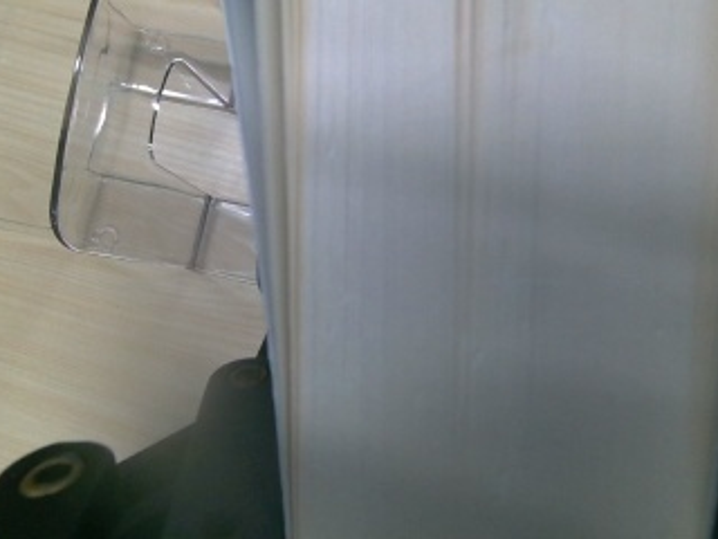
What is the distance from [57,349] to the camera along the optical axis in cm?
30.5

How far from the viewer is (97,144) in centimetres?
30.9

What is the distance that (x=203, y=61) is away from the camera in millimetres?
303

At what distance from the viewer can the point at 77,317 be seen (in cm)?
30.4

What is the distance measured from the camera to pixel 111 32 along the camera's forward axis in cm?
31.2

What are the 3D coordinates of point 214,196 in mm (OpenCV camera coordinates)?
(-87, -44, 297)

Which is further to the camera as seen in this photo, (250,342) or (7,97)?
(7,97)

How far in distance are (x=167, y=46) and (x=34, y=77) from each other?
90mm

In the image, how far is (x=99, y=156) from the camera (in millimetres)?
308

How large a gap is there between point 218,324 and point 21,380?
0.13m

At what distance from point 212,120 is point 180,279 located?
0.325 ft

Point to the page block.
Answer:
(508,270)

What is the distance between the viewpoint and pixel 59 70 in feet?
1.03

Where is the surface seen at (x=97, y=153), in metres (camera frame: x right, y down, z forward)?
(-0.163, -0.072, 0.309)

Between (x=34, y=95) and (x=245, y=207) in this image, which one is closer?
(x=245, y=207)

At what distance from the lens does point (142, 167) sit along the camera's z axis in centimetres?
30.4

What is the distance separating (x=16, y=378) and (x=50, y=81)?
0.19 m
